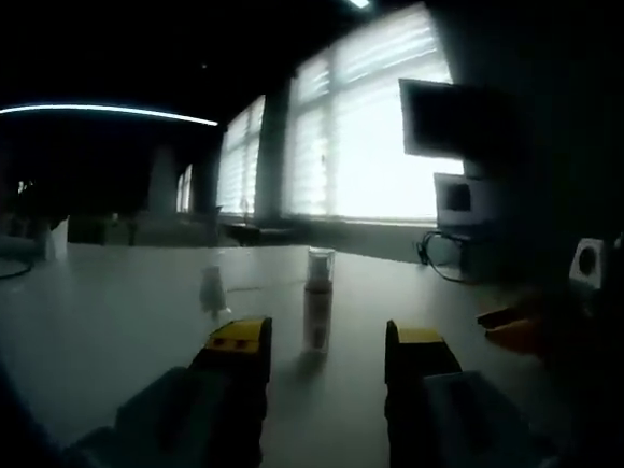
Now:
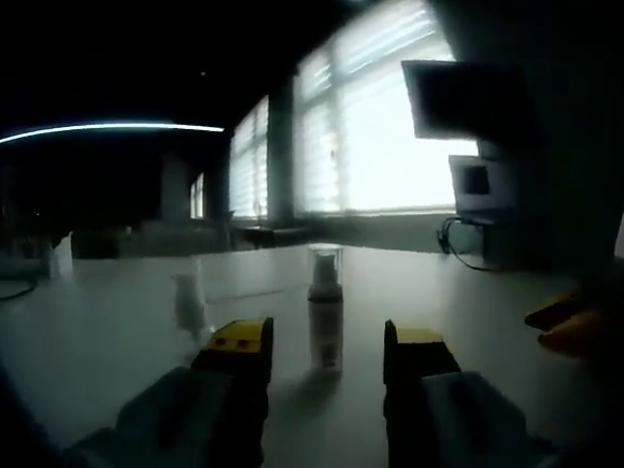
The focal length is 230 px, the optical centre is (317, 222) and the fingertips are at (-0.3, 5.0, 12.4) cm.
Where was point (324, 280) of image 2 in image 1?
[318, 279]
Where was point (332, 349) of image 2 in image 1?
[322, 332]
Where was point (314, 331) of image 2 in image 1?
[308, 321]
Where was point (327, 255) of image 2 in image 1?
[321, 257]
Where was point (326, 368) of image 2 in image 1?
[316, 349]
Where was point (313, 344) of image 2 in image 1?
[306, 332]
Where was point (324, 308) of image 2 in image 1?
[320, 300]
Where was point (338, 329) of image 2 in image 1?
[329, 318]
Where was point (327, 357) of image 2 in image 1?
[318, 339]
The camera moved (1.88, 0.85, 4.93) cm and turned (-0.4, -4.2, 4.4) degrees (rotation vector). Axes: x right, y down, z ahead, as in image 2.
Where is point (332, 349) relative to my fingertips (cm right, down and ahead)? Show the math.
In image 1: (322, 332)
Lens distortion: too large to triangulate
Estimated depth ≈ 17.4 cm
Right of the camera ≈ 1.4 cm
Down from the camera ≈ 10.8 cm
Offset = (right, down, depth) - fingertips = (1.4, 10.8, 17.4) - (-0.3, 5.0, 12.4) = (1.7, 5.8, 5.0) cm
Would closing now pinch that exact spot? no
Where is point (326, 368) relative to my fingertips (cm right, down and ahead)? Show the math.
In image 1: (316, 349)
Lens distortion: too large to triangulate
Estimated depth ≈ 17.6 cm
Right of the camera ≈ 0.8 cm
Down from the camera ≈ 13.1 cm
Offset = (right, down, depth) - fingertips = (0.8, 13.1, 17.6) - (-0.3, 5.0, 12.4) = (1.1, 8.1, 5.2) cm
Would closing now pinch that exact spot? no
